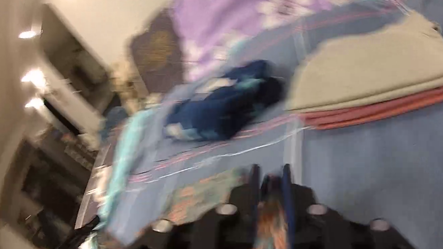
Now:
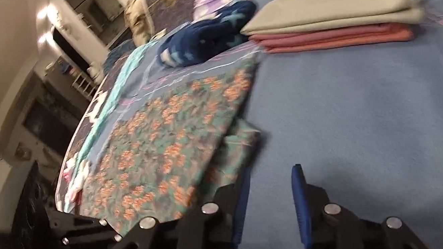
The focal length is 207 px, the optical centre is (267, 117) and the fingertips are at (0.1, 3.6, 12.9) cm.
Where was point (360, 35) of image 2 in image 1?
[418, 100]
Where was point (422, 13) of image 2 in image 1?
out of view
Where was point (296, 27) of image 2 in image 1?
[354, 102]
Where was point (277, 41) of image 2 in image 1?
[332, 117]
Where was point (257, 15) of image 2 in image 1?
[297, 87]
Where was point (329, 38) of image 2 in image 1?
[389, 107]
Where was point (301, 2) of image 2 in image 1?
[342, 67]
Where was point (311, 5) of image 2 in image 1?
[357, 72]
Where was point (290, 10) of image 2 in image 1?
[335, 79]
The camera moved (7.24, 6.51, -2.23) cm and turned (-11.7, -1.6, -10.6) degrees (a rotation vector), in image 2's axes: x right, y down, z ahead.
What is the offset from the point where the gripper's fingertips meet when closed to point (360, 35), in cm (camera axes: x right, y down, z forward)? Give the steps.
Same point in image 1: (418, 100)
Lens distortion: too large to triangulate
Depth: about 19.4 cm
Right of the camera: about 9.9 cm
Down from the camera: about -8.9 cm
From the fingertips = (right, down, depth) - fingertips = (9.9, -8.9, 19.4) - (0.1, 3.6, 12.9) = (9.8, -12.5, 6.5) cm
Between the fingers? no
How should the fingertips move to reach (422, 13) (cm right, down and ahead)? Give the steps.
Same point in image 1: out of view, so can't triangulate
Depth: about 13.7 cm
Right of the camera: about 14.8 cm
Down from the camera: about -10.0 cm
From the fingertips = (right, down, depth) - fingertips = (14.8, -10.0, 13.7) - (0.1, 3.6, 12.9) = (14.7, -13.6, 0.8) cm
Between the fingers? no
